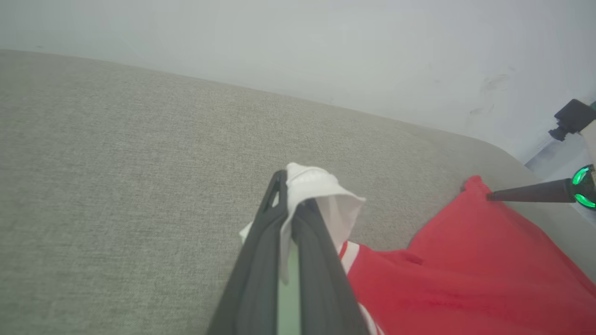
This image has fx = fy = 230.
* **the spot at pixel (247, 123)/the spot at pixel (431, 85) farther from lens:** The spot at pixel (431, 85).
* **greater camera distance (the spot at pixel (250, 144), the spot at pixel (444, 85)):** The spot at pixel (444, 85).
* **closest to lens, the spot at pixel (515, 64) or the spot at pixel (218, 232):** The spot at pixel (218, 232).
* **d(the spot at pixel (250, 144), the spot at pixel (444, 85)):** 62.8 centimetres.
* **depth to the spot at pixel (59, 226):** 13.6 centimetres.
* **3D dist the spot at pixel (247, 123) to the spot at pixel (515, 64):** 79.0 centimetres.
